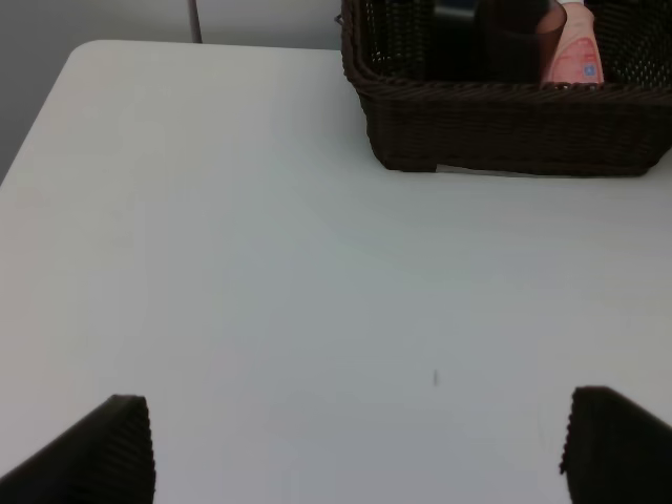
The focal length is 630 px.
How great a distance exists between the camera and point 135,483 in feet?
0.370

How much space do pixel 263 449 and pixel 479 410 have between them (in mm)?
137

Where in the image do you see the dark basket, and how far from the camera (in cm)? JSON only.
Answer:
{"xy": [504, 117], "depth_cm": 47.6}

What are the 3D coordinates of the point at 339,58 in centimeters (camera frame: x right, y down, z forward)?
(-0.2, -19.9, 64.2)

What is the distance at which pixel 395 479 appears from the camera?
0.376 metres

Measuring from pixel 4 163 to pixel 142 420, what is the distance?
77.8cm

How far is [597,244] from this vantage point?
1.626 feet

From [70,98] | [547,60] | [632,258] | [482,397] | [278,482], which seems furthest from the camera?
[70,98]

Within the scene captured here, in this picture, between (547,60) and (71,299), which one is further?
(547,60)

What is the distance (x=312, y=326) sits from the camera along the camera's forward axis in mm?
440

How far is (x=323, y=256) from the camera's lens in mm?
480

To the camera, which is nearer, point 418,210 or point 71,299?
point 71,299

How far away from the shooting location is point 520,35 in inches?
20.35

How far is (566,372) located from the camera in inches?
16.69

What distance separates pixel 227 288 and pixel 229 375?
2.78 inches

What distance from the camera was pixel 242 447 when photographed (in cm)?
38.4

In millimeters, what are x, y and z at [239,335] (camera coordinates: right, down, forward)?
(-69, 54, 434)

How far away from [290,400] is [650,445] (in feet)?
1.069
